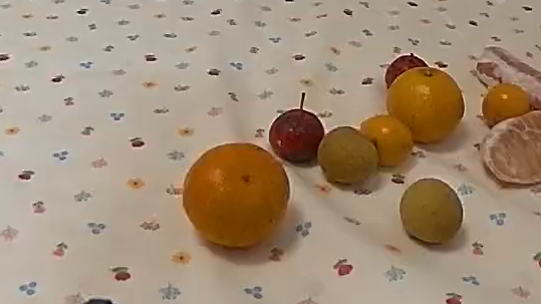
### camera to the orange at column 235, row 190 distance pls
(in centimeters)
The orange at column 235, row 190 sits about 28.6 cm away.

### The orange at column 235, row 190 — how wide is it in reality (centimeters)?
It's about 4.2 cm across.

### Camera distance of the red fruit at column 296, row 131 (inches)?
That's 13.8 in.

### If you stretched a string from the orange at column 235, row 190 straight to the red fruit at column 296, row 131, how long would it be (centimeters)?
Approximately 7.1 cm.

